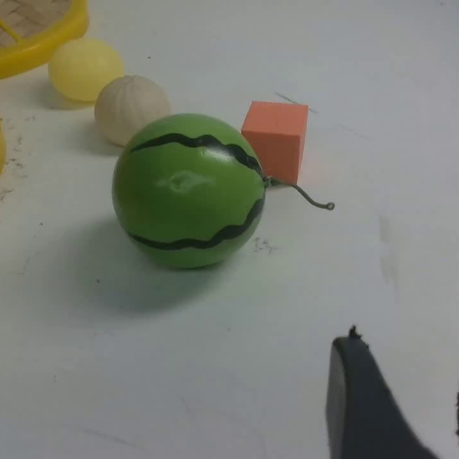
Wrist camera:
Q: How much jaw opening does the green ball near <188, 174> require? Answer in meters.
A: Approximately 0.069 m.
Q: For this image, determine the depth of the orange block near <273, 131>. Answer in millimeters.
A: That's 318 mm.
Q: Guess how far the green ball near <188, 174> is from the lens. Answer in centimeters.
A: About 24.8 cm.
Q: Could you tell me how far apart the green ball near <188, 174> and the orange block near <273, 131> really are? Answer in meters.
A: About 0.089 m apart.
